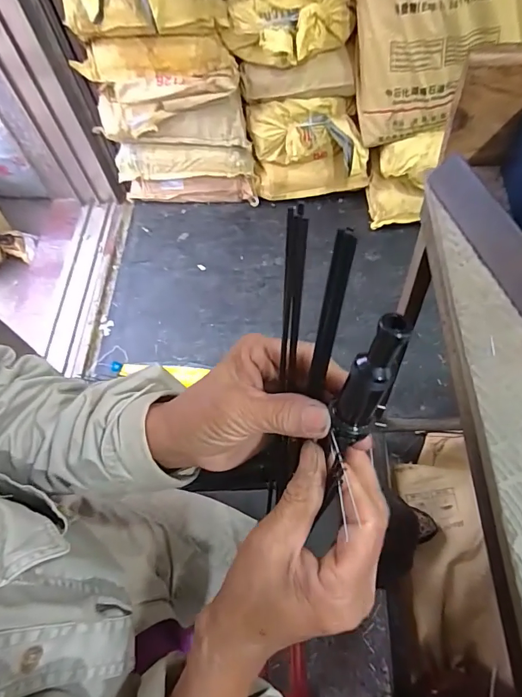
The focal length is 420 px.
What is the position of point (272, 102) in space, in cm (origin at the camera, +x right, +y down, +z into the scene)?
(4.9, -76.7, 142.6)

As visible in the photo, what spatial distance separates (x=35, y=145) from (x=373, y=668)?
76.48 inches

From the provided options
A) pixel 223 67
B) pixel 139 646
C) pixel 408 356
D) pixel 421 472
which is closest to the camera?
pixel 139 646

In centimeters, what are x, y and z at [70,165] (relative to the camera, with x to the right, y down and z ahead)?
(-68.1, -64.7, 169.1)

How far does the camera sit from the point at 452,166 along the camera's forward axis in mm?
407

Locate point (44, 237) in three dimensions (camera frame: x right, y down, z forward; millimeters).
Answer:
(-831, -414, 1785)

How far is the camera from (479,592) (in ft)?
2.491

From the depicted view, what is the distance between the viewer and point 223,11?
1.266m

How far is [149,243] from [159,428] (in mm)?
1523

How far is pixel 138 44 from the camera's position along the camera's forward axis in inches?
53.40

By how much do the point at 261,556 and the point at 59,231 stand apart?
184.8cm

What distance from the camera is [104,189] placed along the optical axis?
1.745 m

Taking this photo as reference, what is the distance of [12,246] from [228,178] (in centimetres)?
83.3

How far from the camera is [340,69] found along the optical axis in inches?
52.97

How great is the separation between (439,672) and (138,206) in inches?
69.52

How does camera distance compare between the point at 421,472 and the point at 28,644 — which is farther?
the point at 421,472

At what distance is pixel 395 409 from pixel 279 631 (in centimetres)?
104.7

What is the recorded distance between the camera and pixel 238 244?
1.613 m

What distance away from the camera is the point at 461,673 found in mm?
741

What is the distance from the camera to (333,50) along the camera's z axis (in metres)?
1.331

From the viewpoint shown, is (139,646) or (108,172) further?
(108,172)

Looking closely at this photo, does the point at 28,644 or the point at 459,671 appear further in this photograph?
the point at 459,671

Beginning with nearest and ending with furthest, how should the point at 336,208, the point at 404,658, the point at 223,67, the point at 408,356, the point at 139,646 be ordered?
the point at 139,646
the point at 404,658
the point at 408,356
the point at 223,67
the point at 336,208
